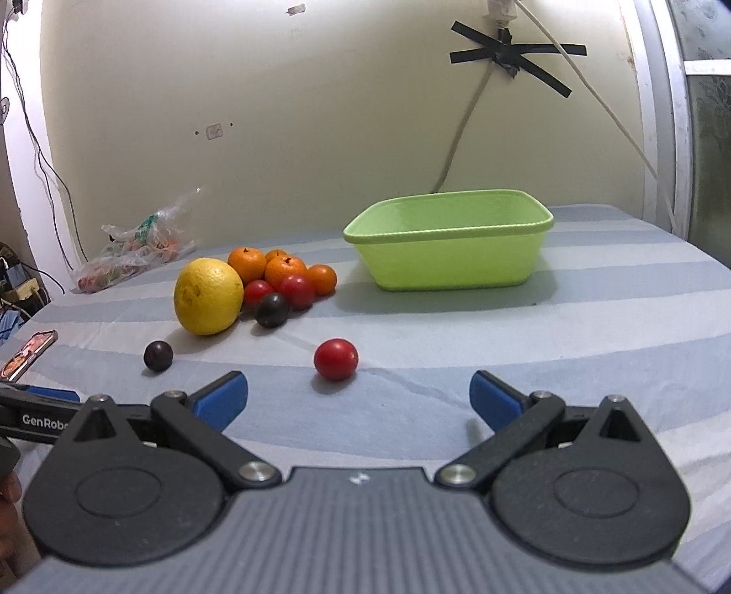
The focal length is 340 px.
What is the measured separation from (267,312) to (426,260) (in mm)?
128

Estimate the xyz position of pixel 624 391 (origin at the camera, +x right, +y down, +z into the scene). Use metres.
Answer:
(0.137, 0.049, 0.132)

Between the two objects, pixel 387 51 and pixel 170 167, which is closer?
pixel 387 51

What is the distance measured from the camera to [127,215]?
620 mm

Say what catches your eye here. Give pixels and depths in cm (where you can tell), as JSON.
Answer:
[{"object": "phone", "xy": [27, 354]}, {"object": "empty green tub", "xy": [450, 240], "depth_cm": 23.6}, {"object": "big yellow citrus", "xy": [208, 296], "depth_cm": 24.6}, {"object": "lone red fruit", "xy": [335, 358], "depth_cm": 18.7}, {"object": "striped cloth", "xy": [548, 347], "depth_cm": 18.0}, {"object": "dark plum", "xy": [272, 310], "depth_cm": 25.6}]

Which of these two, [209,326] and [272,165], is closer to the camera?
[209,326]

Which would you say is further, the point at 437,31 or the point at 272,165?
the point at 272,165

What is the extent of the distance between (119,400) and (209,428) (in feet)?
0.678

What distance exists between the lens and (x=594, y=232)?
0.328 metres

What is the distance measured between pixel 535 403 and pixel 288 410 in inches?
5.26

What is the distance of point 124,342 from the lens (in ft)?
0.965

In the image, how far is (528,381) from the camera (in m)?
0.161

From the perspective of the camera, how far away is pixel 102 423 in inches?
2.69

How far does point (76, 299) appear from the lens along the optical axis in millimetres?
497

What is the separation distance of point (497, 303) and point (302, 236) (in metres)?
0.381

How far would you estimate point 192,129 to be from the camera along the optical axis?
1.690ft

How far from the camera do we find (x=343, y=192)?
53.0cm

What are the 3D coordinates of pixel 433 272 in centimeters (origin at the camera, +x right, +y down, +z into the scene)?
(5.7, -1.9, 25.9)
